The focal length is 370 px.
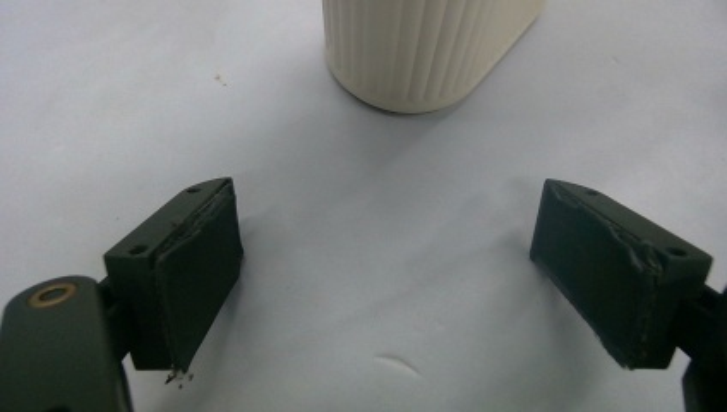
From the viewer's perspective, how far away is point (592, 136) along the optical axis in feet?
0.40

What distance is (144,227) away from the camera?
0.07 m

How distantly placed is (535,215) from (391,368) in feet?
0.20

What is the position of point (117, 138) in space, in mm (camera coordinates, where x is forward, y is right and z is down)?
(116, -78, -21)

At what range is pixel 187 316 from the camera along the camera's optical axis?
0.07 meters

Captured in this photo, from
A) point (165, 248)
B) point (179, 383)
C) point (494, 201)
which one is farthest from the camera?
point (494, 201)

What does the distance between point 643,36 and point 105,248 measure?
7.73 inches

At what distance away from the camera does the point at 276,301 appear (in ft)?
0.32

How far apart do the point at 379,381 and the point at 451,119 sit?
3.23 inches

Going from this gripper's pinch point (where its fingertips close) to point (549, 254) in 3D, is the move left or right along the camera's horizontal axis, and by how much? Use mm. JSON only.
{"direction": "right", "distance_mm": 35}

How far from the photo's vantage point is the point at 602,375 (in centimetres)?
9.2

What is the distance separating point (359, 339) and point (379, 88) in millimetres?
72

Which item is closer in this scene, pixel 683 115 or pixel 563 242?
pixel 563 242

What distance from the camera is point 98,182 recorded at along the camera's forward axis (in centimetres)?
11.0

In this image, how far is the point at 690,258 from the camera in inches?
2.38

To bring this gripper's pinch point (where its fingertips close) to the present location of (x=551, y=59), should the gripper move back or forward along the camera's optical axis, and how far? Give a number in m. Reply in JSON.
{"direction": "forward", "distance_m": 0.023}

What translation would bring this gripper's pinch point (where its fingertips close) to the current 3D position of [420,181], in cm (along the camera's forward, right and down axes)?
(0.1, 0.7, -1.0)

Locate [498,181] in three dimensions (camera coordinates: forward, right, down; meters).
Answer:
(0.113, 0.041, -0.008)

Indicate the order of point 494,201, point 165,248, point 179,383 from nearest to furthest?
point 165,248 → point 179,383 → point 494,201

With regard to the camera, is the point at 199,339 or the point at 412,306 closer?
the point at 199,339

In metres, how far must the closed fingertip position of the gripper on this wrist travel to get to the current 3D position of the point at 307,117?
0.04

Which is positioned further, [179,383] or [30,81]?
[30,81]

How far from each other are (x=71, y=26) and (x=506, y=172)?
162 millimetres

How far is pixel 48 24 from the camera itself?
0.444 feet

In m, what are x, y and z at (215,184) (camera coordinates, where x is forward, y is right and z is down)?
(0.087, -0.035, -0.005)

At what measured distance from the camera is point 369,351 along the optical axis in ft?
0.31

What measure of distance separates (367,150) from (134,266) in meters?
0.07
